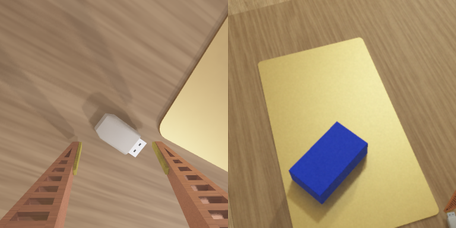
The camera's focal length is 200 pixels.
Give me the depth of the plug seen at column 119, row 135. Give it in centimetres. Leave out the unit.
14.1

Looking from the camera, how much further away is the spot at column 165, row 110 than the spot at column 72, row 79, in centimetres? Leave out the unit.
2.5

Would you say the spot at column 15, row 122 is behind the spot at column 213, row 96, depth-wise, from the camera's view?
No

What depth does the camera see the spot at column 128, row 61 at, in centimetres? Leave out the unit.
13.8

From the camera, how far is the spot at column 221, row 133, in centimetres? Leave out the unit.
17.3

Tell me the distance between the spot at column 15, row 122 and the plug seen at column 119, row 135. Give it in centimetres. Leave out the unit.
7.1

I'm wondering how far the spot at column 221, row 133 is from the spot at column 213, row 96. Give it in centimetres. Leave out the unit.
3.5

